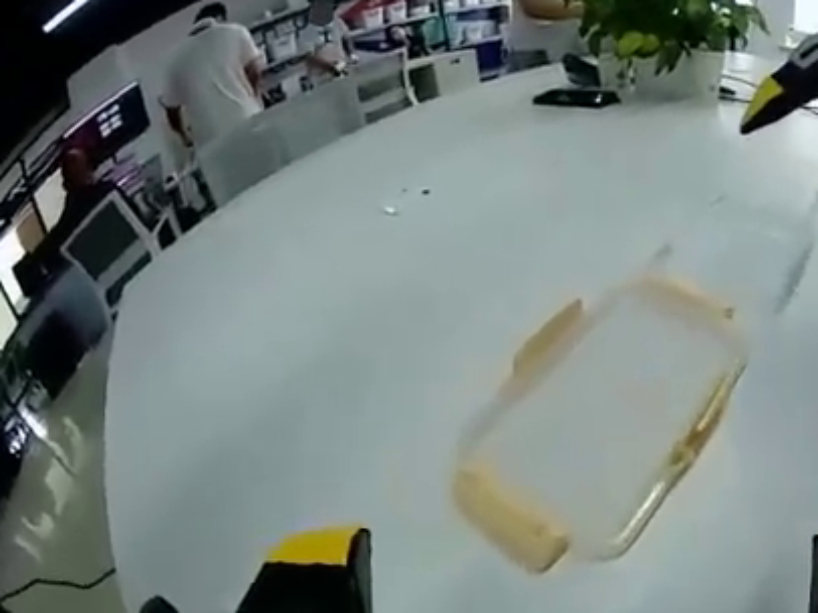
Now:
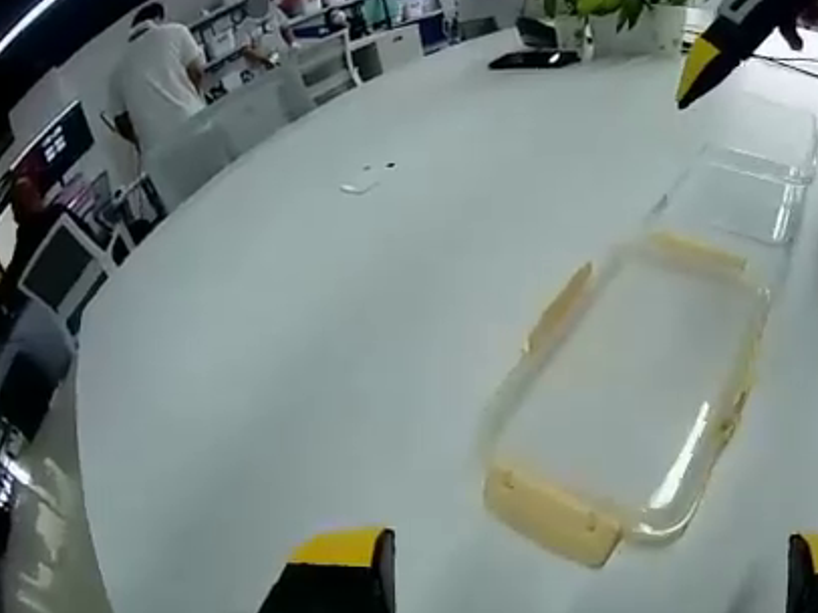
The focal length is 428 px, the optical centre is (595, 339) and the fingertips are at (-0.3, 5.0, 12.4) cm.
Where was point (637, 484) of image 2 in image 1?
[596, 504]
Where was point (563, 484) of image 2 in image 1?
[523, 495]
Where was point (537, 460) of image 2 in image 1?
[507, 472]
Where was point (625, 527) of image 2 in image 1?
[573, 539]
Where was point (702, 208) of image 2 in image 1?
[702, 258]
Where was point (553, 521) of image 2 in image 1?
[506, 524]
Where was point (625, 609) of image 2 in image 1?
out of view
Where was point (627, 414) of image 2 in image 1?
[595, 439]
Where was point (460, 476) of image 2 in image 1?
[435, 479]
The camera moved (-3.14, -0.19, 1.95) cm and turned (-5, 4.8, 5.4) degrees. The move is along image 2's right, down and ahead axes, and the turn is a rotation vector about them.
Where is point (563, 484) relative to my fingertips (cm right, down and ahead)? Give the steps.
Same point in image 1: (523, 495)
Lens distortion: small
With the camera's turn undone = (523, 495) rotated by (5, -4.8, -5.4) degrees = (501, 464)
Parallax in x = 501 − 563 = -62 px
Pixels from centre = 501 − 595 = -94 px
Depth = (focal length × move right − pixels from centre × move ahead) / parallax = (428 × (-3.14) − (-94) × 1.95) / (-62) = (-1343.92 − (-183.3)) / (-62) = -1160.62 / (-62) = 18.7 cm
Right of the camera ≈ -1.5 cm
Down from the camera ≈ 6.6 cm
Offset = (right, down, depth) − fingertips = (-1.5, 6.6, 18.7) − (-0.3, 5.0, 12.4) = (-1.2, 1.6, 6.3) cm
Between the fingers? no
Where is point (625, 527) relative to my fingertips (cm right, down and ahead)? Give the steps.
Same point in image 1: (573, 539)
Lens distortion: small
With the camera's turn undone = (573, 539) rotated by (5, -4.8, -5.4) degrees = (555, 499)
Parallax in x = 555 − 625 = -70 px
Pixels from centre = 555 − 595 = -40 px
Depth = (focal length × move right − pixels from centre × move ahead) / parallax = (428 × (-3.14) − (-40) × 1.95) / (-70) = (-1343.92 − (-78)) / (-70) = -1265.92 / (-70) = 18.1 cm
Right of the camera ≈ 1.4 cm
Down from the camera ≈ 8.5 cm
Offset = (right, down, depth) − fingertips = (1.4, 8.5, 18.1) − (-0.3, 5.0, 12.4) = (1.7, 3.5, 5.7) cm
Between the fingers? no
